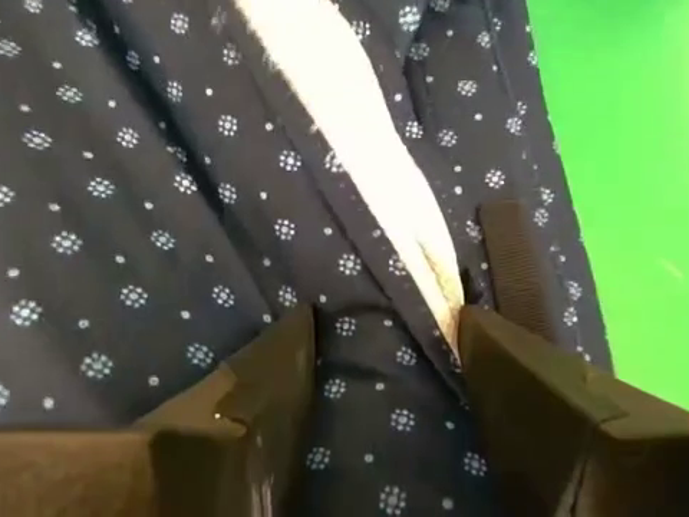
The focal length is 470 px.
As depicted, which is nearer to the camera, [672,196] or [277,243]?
[277,243]

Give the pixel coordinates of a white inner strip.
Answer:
[358,158]

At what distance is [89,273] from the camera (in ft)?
0.353

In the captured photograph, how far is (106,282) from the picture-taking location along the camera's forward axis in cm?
10.8

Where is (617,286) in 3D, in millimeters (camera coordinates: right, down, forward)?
(86, 9, 144)

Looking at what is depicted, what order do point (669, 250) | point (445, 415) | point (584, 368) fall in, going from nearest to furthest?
point (584, 368) < point (445, 415) < point (669, 250)

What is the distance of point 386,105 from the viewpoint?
4.52 inches

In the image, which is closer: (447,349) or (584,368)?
(584,368)

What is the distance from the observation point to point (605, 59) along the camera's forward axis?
158 millimetres

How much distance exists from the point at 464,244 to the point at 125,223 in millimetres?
82

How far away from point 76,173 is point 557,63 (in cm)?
15.2

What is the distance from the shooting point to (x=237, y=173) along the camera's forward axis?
111 mm

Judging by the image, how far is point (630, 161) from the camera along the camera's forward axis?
152 mm

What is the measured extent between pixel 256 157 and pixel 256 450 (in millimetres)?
71

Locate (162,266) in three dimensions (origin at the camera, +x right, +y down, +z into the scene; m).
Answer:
(-0.043, 0.002, 0.110)

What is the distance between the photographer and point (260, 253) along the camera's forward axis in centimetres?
11.1

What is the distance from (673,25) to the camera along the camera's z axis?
0.163 metres

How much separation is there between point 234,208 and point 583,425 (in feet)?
0.278
